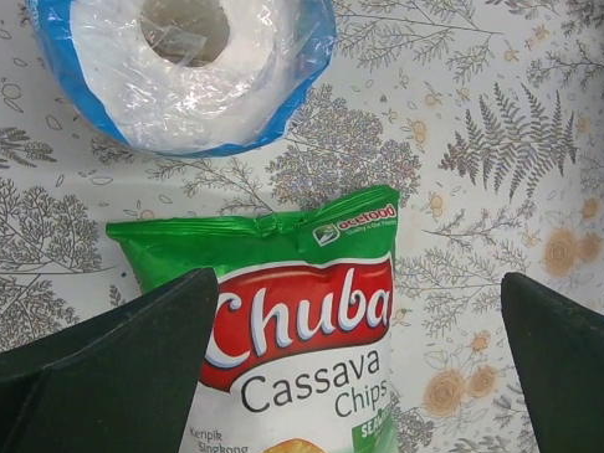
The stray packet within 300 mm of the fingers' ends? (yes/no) yes
